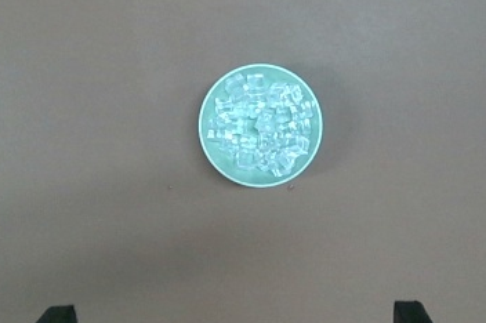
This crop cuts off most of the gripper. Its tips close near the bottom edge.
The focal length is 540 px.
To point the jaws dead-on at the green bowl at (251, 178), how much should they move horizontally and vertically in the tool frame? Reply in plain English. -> Aligning the claw with the green bowl at (251, 178) in the end effector's frame takes 8 mm to the left and 59 mm down.
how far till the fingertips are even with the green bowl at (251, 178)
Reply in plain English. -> Only counting the approach direction, the green bowl at (251, 178) is forward of the fingertip plane by 435 mm.
